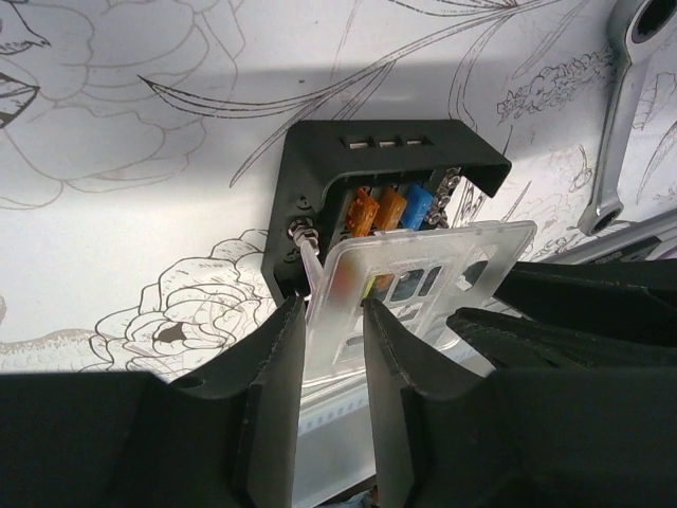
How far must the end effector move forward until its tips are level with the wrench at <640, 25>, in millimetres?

110 mm from the fingertips.

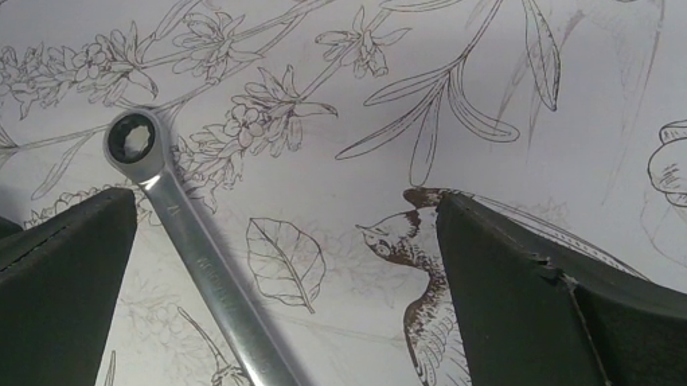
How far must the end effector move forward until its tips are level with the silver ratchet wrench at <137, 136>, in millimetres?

95 mm from the fingertips.

